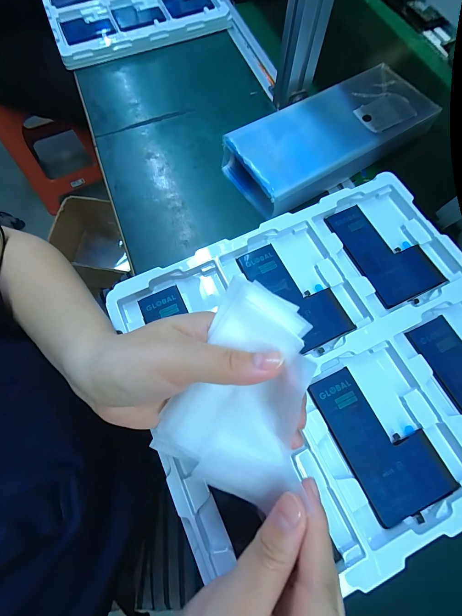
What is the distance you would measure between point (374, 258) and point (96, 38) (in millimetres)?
608

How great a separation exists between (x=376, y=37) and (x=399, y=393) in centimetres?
96.1

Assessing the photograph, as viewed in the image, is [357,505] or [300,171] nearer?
[357,505]

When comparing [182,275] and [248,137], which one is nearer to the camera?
[182,275]

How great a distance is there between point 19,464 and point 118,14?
0.768 meters

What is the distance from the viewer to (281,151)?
0.358m

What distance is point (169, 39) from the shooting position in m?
0.484

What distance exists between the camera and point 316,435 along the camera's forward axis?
0.213 m

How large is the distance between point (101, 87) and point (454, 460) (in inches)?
27.53

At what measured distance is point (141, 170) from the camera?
15.63 inches

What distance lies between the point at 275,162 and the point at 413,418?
1.065 feet

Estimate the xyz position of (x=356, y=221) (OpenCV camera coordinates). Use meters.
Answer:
(0.128, -0.089, 0.276)

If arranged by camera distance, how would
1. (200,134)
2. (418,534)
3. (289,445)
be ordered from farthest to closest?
(200,134) > (418,534) > (289,445)

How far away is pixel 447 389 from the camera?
22.6 centimetres

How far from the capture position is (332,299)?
0.253m

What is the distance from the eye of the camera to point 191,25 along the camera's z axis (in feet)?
1.603

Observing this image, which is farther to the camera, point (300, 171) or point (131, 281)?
point (300, 171)

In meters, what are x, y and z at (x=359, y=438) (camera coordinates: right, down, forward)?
(0.100, 0.102, 0.214)

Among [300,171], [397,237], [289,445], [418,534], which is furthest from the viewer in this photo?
[300,171]

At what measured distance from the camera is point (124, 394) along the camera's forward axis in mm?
141

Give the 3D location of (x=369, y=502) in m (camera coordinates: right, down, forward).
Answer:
(0.101, 0.143, 0.200)

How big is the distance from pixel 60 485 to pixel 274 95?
562 millimetres

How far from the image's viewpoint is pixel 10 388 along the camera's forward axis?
0.177 m
